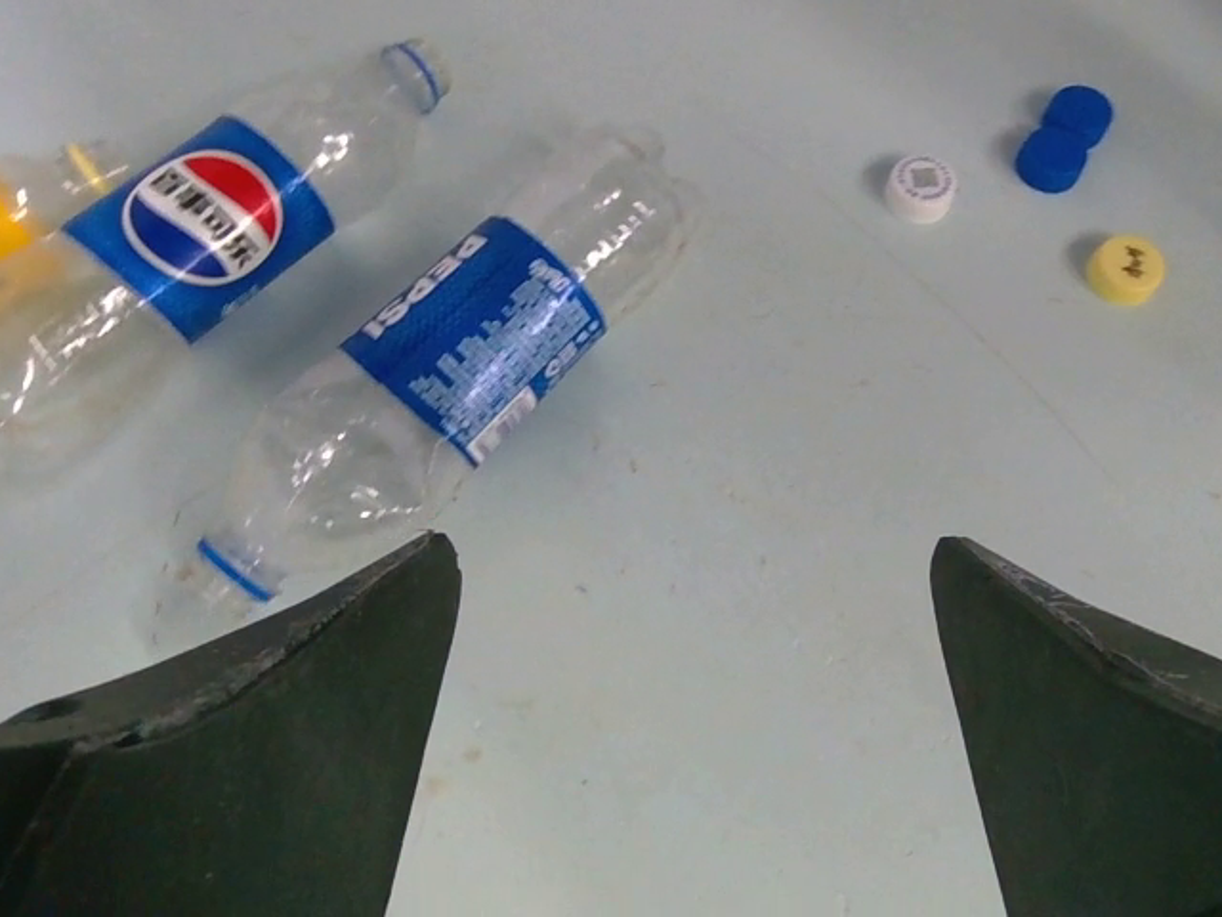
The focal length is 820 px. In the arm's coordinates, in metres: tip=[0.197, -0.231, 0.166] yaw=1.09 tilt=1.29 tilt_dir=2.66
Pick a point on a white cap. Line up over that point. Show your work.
White cap: at (923, 186)
Going straight down, the gripper lands at: (682, 684)
Gap right in the picture ~ 0.108 m
Gap up in the picture ~ 0.221 m
Picture right, in the arm's axes = (cos(yaw), sin(yaw)) = (cos(1.09), sin(1.09)) = (0.462, 0.887)
Picture up, in the arm's axes = (-sin(yaw), cos(yaw)) = (-0.887, 0.462)
Move = gap right * picture right + gap up * picture up = 0.108 * (0.462, 0.887) + 0.221 * (-0.887, 0.462) = (-0.146, 0.198) m
Goal = tip + move = (0.197, -0.231) + (-0.146, 0.198) = (0.051, -0.033) m
Distance to move = sqrt((-0.146)**2 + 0.198**2) = 0.246 m
Lined up to begin with (within 0.02 m)? 0.246 >= 0.02, so no
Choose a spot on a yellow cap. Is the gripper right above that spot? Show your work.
Yellow cap: at (1125, 266)
Going straight down, the gripper lands at: (682, 684)
Gap right in the picture ~ 0.188 m
Gap up in the picture ~ 0.173 m
Picture right, in the arm's axes = (cos(yaw), sin(yaw)) = (cos(1.09), sin(1.09)) = (0.462, 0.887)
Picture up, in the arm's axes = (-sin(yaw), cos(yaw)) = (-0.887, 0.462)
Move = gap right * picture right + gap up * picture up = 0.188 * (0.462, 0.887) + 0.173 * (-0.887, 0.462) = (-0.067, 0.247) m
Goal = tip + move = (0.197, -0.231) + (-0.067, 0.247) = (0.130, 0.016) m
Distance to move = sqrt((-0.067)**2 + 0.247**2) = 0.256 m
Lined up (within 0.02 m)? 0.256 >= 0.02, so no
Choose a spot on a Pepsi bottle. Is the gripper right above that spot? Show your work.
Pepsi bottle: at (186, 239)
Going straight down, the gripper lands at: (682, 684)
Gap right in the picture ~ -0.186 m
Gap up in the picture ~ 0.152 m
Picture right, in the arm's axes = (cos(yaw), sin(yaw)) = (cos(1.09), sin(1.09)) = (0.462, 0.887)
Picture up, in the arm's axes = (-sin(yaw), cos(yaw)) = (-0.887, 0.462)
Move = gap right * picture right + gap up * picture up = -0.186 * (0.462, 0.887) + 0.152 * (-0.887, 0.462) = (-0.221, -0.095) m
Goal = tip + move = (0.197, -0.231) + (-0.221, -0.095) = (-0.024, -0.326) m
Distance to move = sqrt((-0.221)**2 + (-0.095)**2) = 0.241 m
Lined up (within 0.02 m)? 0.241 >= 0.02, so no
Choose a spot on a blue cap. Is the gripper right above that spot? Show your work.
Blue cap: at (1051, 157)
Going straight down, the gripper lands at: (682, 684)
Gap right in the picture ~ 0.166 m
Gap up in the picture ~ 0.231 m
Picture right, in the arm's axes = (cos(yaw), sin(yaw)) = (cos(1.09), sin(1.09)) = (0.462, 0.887)
Picture up, in the arm's axes = (-sin(yaw), cos(yaw)) = (-0.887, 0.462)
Move = gap right * picture right + gap up * picture up = 0.166 * (0.462, 0.887) + 0.231 * (-0.887, 0.462) = (-0.128, 0.254) m
Goal = tip + move = (0.197, -0.231) + (-0.128, 0.254) = (0.069, 0.023) m
Distance to move = sqrt((-0.128)**2 + 0.254**2) = 0.284 m
Lined up (within 0.02 m)? 0.284 >= 0.02, so no
